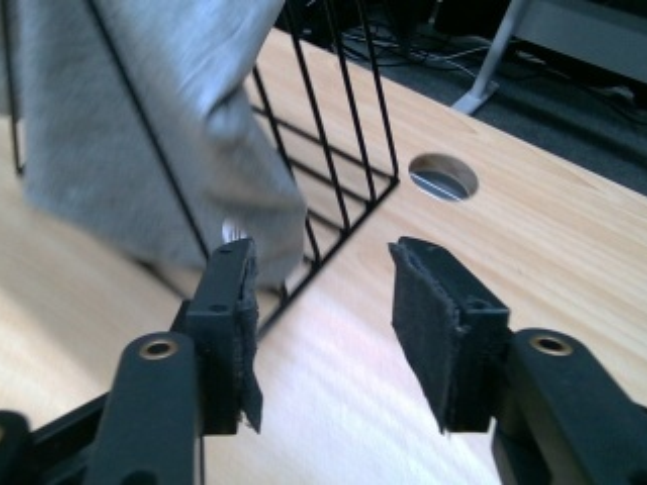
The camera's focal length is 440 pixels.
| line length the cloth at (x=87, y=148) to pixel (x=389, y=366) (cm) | 17 |
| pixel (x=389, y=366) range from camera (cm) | 22 |
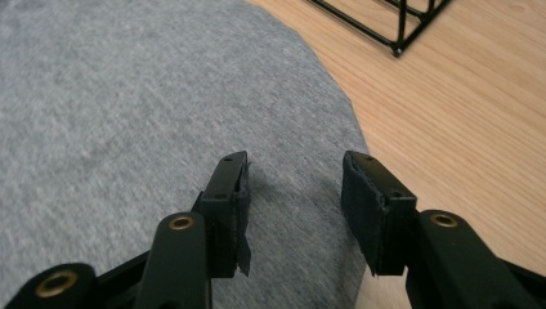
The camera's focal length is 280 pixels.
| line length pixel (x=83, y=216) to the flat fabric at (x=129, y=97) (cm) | 6 |
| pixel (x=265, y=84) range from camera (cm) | 14 |
